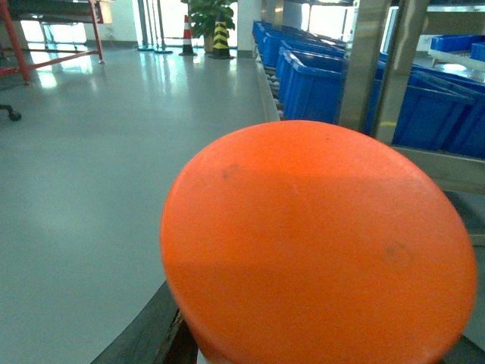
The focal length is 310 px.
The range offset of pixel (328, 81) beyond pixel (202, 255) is 28 inches.
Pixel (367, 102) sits 27 inches from the camera.
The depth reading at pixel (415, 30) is 23 inches.
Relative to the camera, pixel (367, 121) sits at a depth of 31 inches.
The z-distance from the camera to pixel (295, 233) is 3 inches.
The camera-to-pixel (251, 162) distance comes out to 3 inches.
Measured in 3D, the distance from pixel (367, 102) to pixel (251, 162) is 27 inches.
